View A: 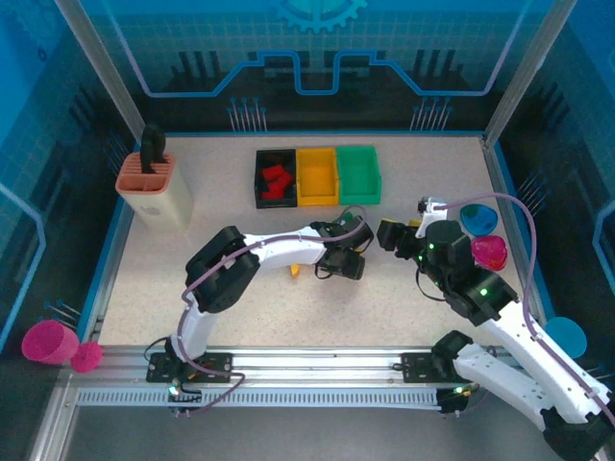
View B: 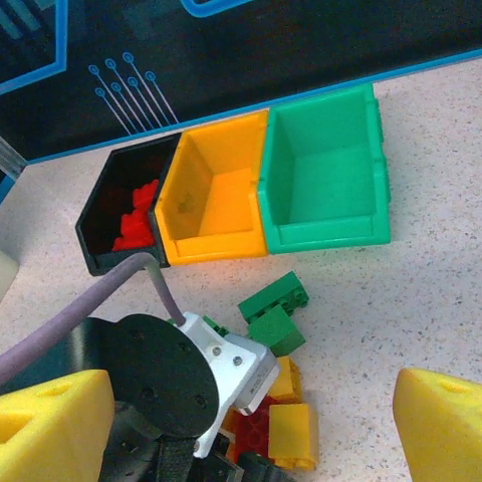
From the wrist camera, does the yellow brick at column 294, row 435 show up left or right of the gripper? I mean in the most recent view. right
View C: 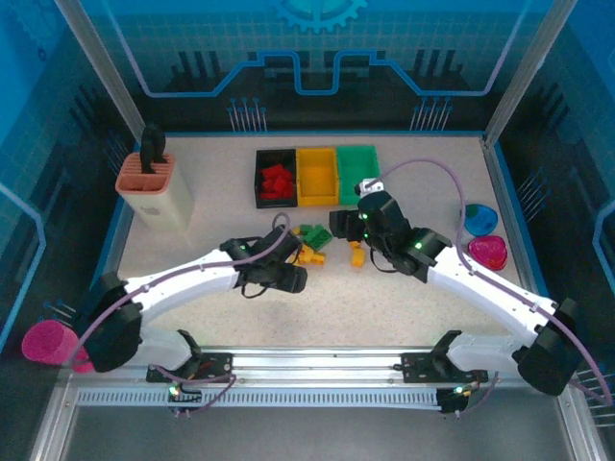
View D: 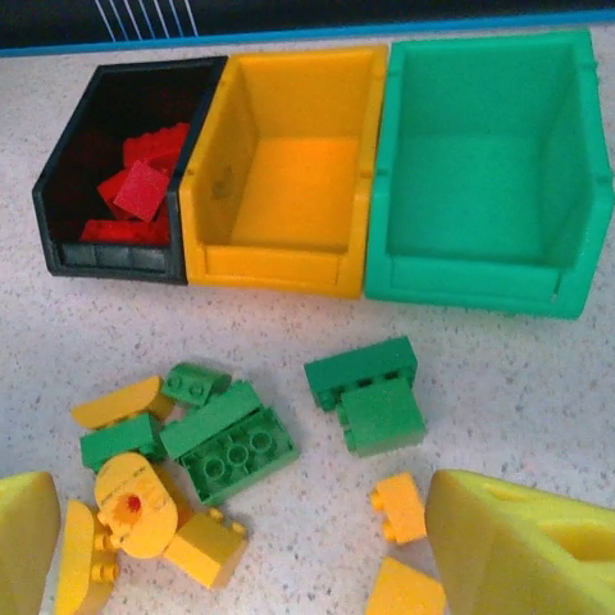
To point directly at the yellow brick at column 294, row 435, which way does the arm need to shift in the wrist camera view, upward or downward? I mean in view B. down
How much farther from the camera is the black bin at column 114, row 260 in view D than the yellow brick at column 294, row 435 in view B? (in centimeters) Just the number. 8.0
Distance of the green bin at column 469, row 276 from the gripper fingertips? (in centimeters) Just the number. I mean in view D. 24.7
